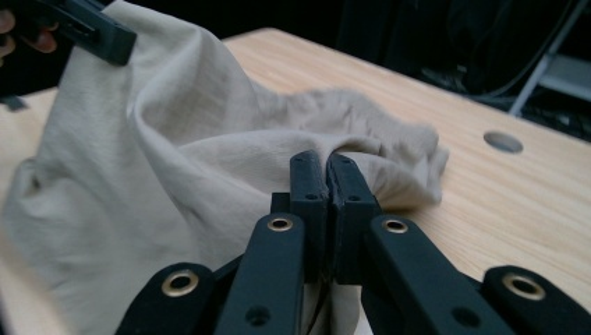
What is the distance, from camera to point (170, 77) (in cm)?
18.5

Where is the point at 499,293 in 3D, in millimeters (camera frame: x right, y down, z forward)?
(38, 23, 55)

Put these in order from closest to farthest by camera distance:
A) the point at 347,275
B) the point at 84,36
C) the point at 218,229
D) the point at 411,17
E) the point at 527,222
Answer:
the point at 347,275 < the point at 218,229 < the point at 84,36 < the point at 527,222 < the point at 411,17

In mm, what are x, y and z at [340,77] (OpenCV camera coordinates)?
(83, -161, 537)

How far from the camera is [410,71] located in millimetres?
1877

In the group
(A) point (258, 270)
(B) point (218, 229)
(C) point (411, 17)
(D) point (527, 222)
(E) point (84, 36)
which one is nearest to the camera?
(A) point (258, 270)

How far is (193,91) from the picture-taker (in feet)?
0.627

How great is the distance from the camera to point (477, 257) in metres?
0.273

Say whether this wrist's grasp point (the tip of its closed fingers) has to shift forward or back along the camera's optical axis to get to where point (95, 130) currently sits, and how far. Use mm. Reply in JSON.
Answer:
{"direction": "forward", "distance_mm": 78}

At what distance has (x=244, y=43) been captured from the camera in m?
0.639

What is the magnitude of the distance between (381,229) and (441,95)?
0.503m

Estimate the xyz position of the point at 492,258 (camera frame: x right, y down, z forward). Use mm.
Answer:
(180, 82, 273)

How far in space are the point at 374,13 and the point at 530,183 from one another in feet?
4.349

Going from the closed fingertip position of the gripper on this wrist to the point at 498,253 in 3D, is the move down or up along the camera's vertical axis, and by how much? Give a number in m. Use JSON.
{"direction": "down", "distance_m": 0.070}

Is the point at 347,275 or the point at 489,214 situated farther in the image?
the point at 489,214

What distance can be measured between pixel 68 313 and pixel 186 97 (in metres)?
0.173

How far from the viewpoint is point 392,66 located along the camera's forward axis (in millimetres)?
1672

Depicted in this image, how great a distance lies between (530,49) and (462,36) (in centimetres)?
33.6

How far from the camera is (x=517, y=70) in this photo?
165.8cm

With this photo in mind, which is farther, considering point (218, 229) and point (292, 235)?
point (218, 229)

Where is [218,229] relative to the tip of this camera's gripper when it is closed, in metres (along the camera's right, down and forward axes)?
(-0.043, 0.019, 0.021)

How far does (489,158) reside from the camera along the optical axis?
381 mm

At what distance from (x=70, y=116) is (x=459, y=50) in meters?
2.021

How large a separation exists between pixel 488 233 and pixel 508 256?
26 millimetres

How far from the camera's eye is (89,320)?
0.670 ft

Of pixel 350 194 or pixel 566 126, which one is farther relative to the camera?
pixel 566 126

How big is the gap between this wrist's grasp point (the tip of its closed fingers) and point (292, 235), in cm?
4.5
